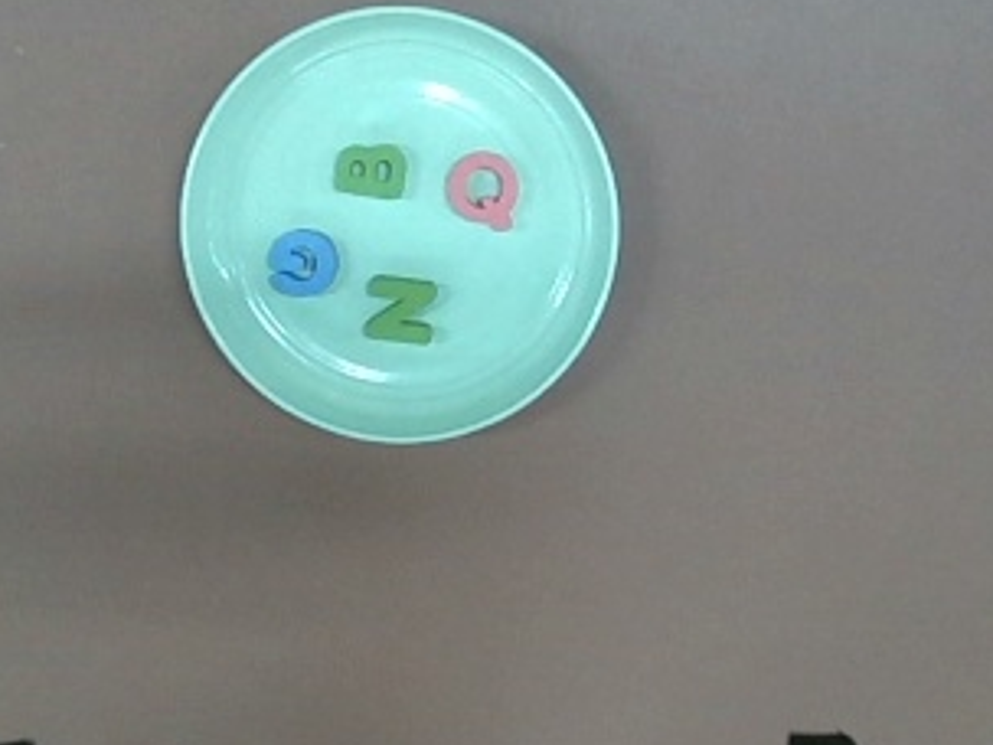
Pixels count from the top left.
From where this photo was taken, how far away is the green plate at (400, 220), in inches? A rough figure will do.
23 in

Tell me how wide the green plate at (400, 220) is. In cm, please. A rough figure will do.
20 cm

